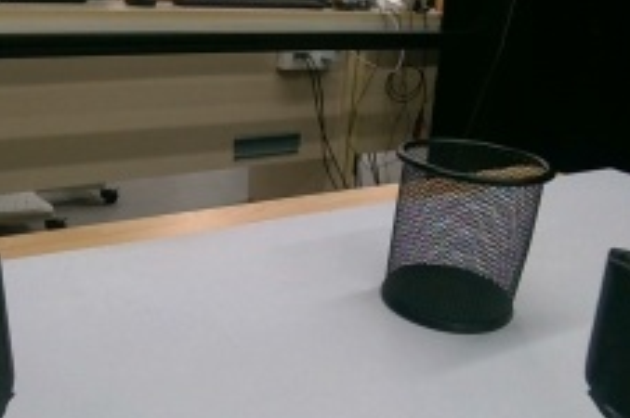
Operator: Not the length, the width: how wide is the cup @ x=472, y=182 in cm? Answer in a sentence.
Robot: It's about 7.8 cm across.
